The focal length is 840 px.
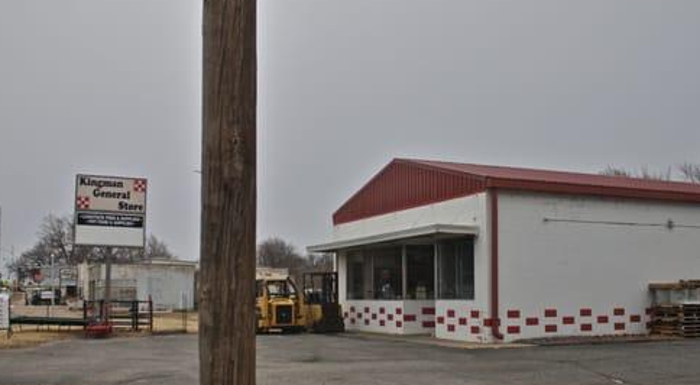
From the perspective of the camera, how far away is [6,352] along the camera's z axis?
21.4 meters

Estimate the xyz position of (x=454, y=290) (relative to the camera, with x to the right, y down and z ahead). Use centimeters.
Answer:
(312, 290, 2507)

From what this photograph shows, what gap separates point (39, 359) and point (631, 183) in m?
19.5

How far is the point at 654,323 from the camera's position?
25103mm

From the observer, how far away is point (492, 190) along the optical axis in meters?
23.6

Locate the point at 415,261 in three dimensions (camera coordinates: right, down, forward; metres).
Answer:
(2.25, 2.35, 28.86)

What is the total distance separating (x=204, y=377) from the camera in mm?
3617

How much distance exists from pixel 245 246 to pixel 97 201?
28424 mm

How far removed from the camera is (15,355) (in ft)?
66.7

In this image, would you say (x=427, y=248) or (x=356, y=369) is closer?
(x=356, y=369)

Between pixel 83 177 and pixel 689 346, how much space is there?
68.4 feet

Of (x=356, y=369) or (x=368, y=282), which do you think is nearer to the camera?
(x=356, y=369)

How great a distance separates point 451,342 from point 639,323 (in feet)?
20.2

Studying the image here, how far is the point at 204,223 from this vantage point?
3.69 meters

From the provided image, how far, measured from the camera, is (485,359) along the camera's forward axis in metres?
17.6

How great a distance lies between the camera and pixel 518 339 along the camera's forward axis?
2311 centimetres

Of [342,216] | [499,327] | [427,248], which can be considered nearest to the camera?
[499,327]

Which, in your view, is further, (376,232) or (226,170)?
(376,232)

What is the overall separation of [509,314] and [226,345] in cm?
2038

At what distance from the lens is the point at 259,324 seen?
30.2m

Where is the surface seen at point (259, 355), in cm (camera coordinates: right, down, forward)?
(-206, 371, 1925)

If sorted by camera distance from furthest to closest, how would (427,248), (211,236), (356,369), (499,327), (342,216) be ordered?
(342,216), (427,248), (499,327), (356,369), (211,236)

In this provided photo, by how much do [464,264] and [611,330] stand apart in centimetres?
471
